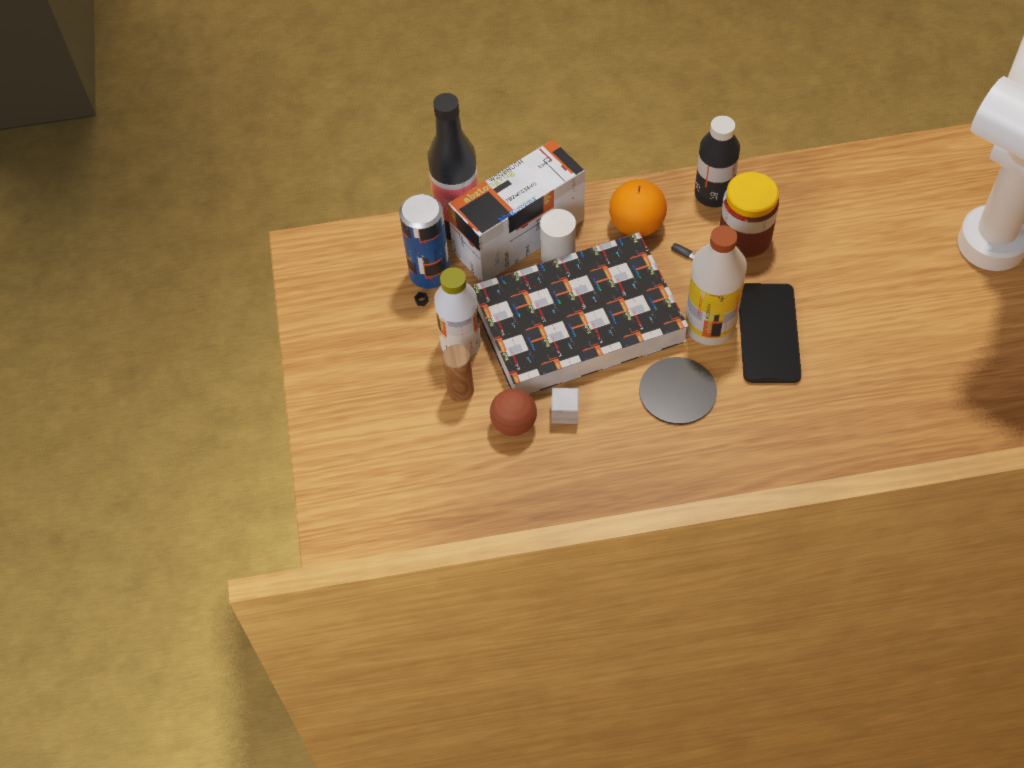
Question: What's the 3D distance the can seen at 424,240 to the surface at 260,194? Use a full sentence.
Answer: The distance separating the can seen at 424,240 and the surface at 260,194 is roughly 1.26 m.

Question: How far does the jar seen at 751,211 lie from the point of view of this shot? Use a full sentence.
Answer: The camera sees the jar seen at 751,211 at a depth of 1.72 m.

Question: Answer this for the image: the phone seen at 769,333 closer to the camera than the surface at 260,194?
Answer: yes

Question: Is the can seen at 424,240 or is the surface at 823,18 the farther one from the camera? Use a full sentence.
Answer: Of the pair the can seen at 424,240 and the surface at 823,18, the one farther out is the surface at 823,18.

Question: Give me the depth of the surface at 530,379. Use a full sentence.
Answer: The surface at 530,379 is at a depth of 1.68 m.

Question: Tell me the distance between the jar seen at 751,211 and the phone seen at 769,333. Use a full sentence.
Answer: The segment joining the jar seen at 751,211 and the phone seen at 769,333 has a length of 0.15 m.

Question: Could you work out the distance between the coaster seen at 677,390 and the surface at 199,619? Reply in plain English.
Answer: Straight-line distance, the coaster seen at 677,390 to the surface at 199,619: 1.09 m.

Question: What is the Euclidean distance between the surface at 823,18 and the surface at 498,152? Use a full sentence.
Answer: A string stretched from the surface at 823,18 to the surface at 498,152 would measure 0.80 m.

